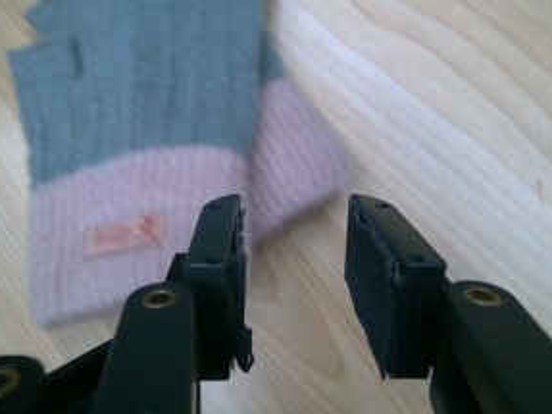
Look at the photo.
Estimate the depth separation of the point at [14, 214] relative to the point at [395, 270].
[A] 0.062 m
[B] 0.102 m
B
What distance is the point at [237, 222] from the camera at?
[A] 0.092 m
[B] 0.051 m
A
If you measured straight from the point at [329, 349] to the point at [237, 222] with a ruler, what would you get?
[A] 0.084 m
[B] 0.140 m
A
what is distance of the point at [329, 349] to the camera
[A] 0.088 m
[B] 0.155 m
B
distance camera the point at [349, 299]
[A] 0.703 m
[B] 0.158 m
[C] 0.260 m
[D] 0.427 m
B
